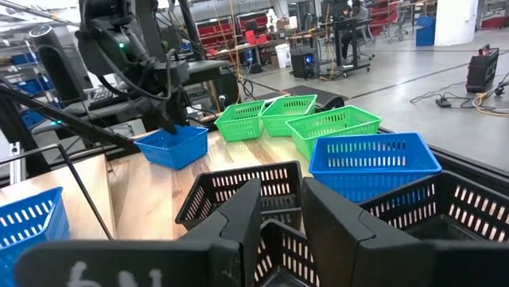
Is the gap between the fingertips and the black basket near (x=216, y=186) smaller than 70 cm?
yes
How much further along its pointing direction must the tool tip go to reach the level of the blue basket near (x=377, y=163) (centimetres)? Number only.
28.7
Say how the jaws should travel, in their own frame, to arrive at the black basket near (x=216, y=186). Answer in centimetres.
7.4 to the left, 14.2 down, 25.5 forward
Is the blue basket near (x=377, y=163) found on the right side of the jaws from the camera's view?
yes
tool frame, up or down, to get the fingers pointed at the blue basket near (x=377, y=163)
down
